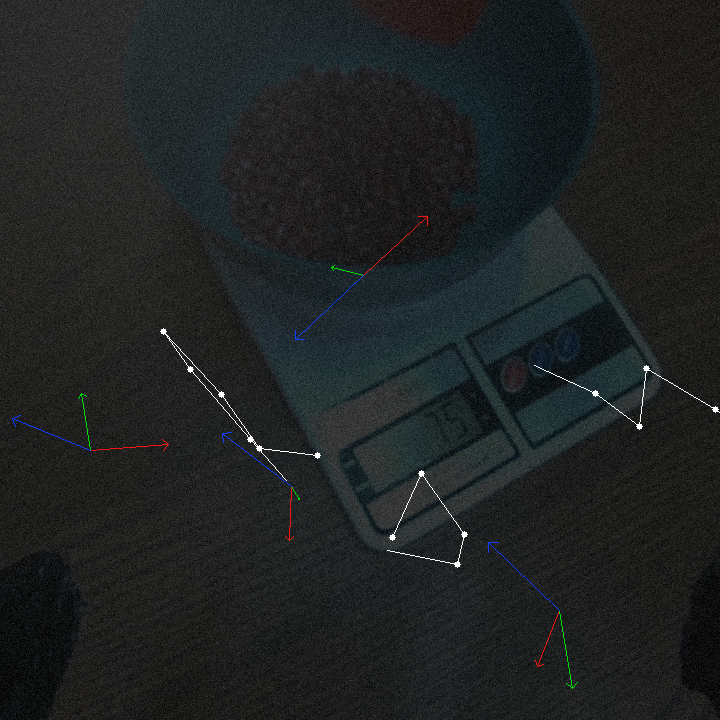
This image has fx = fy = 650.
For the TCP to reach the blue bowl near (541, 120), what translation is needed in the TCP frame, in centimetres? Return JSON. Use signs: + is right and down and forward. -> {"right_cm": 5.9, "down_cm": -4.4, "forward_cm": 20.8}
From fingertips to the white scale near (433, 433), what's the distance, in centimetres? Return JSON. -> {"estimate_cm": 17.4}
